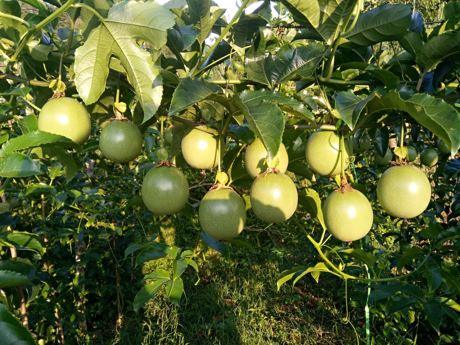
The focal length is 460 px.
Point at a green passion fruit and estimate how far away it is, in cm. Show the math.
Pixel: (404, 191)
Opposite edges: (380, 177), (427, 205)
Apparent size = sqrt((427 - 380)^2 + (205 - 177)^2) = 55 px
Physical size ≈ 7.1 cm
Distance = focal length * physical size / apparent size = 460 * 7.1 / 55 = 59.4 cm
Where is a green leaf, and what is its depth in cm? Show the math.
Pixel: (263, 119)
Opposite edges: (246, 89), (278, 149)
Apparent size = sqrt((278 - 246)^2 + (149 - 89)^2) = 68 px
Physical size ≈ 7.2 cm
Distance = focal length * physical size / apparent size = 460 * 7.2 / 68 = 48.7 cm
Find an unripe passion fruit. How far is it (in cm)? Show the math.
Pixel: (65, 119)
Opposite edges: (41, 109), (90, 130)
Apparent size = sqrt((90 - 41)^2 + (130 - 109)^2) = 53 px
Physical size ≈ 6.7 cm
Distance = focal length * physical size / apparent size = 460 * 6.7 / 53 = 58.2 cm
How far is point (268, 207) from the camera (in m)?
0.570
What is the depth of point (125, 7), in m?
0.525
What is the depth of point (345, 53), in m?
0.670
